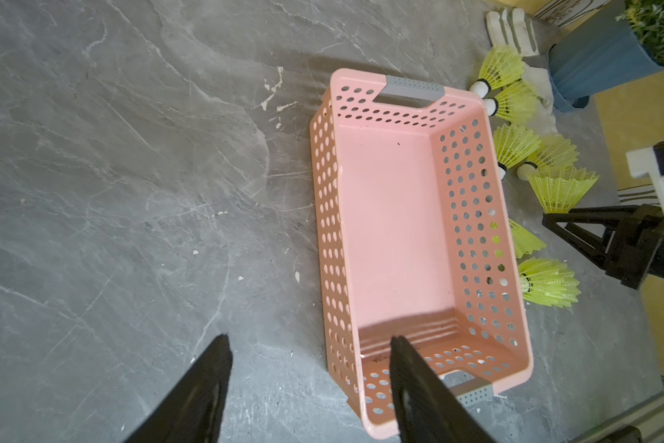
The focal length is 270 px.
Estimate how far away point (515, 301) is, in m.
0.290
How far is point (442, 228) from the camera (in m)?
0.369
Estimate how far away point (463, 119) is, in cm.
34.2
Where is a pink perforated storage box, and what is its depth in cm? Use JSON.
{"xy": [418, 266], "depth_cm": 34.4}
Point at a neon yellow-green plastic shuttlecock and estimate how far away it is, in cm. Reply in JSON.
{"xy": [547, 279], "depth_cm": 35.8}
